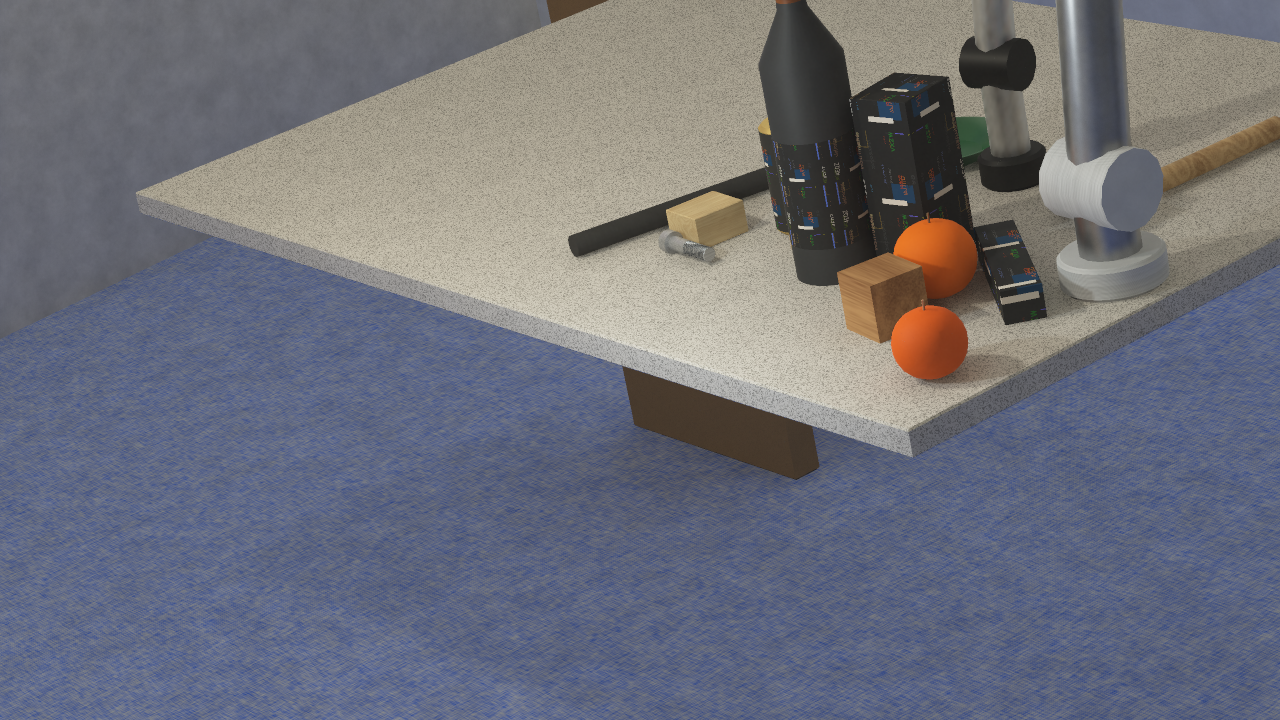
Give the 3D distance separating the cube at (880, 294) and the box at (1010, 272).
[a] 0.50 m
[b] 0.26 m
[c] 0.13 m
c
Give the 3D distance separating the surface at (67, 70) and the bolt at (684, 246).
[a] 8.67 m
[b] 3.22 m
[c] 5.28 m
b
Give the 3D distance separating the surface at (566, 9) and the surface at (969, 131).
[a] 1.57 m
[b] 3.35 m
a
Give the 3D distance separating the surface at (1241, 87) and the surface at (1140, 348).
[a] 1.06 m
[b] 4.49 m
[c] 1.72 m
[d] 2.78 m
c
Give the 3D distance separating the surface at (1270, 124) and the surface at (799, 267).
[a] 0.54 m
[b] 0.84 m
a
Is distance camera to the box at (1010, 272) smaller than 7 m?
[a] No
[b] Yes
b
